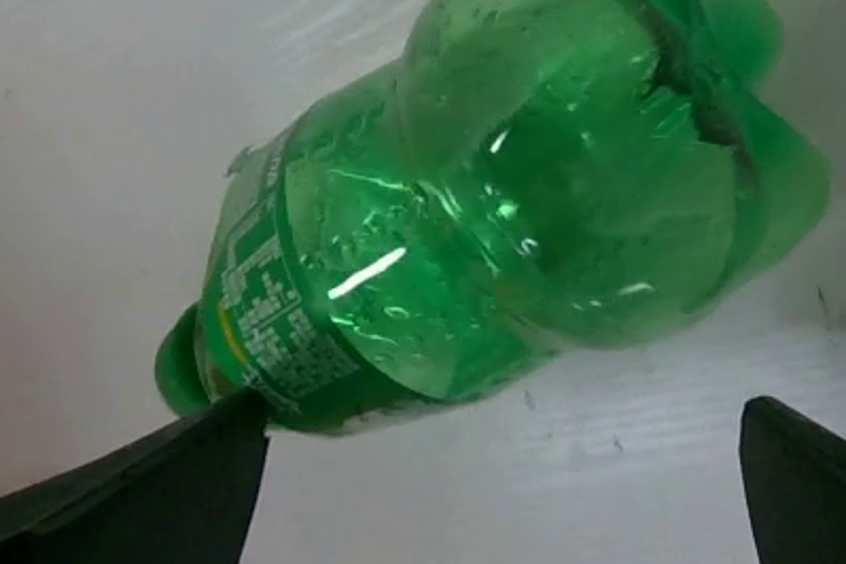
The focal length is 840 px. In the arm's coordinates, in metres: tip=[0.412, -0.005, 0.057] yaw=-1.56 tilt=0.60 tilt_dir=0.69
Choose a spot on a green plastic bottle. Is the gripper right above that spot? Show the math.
Green plastic bottle: at (562, 174)
Where the gripper would land: (583, 321)
Gap right in the image ≈ 0.019 m, ignoring height (the point only appears left of the landing spot because of the viewpoint)
Gap up in the image ≈ 0.051 m
Image right, in the arm's axes = (cos(yaw), sin(yaw)) = (cos(-1.56), sin(-1.56)) = (0.011, -1.000)
Image up, in the arm's axes = (-sin(yaw), cos(yaw)) = (1.000, 0.011)
Move = gap right × image right + gap up × image up = 0.019 × (0.011, -1.000) + 0.051 × (1.000, 0.011) = (0.051, -0.018) m
New position = tip + move = (0.412, -0.005) + (0.051, -0.018) = (0.463, -0.023) m
Distance to move = √(0.051² + (-0.018)²) = 0.054 m
Lined up (within 0.02 m)? 0.054 ≥ 0.02, so no
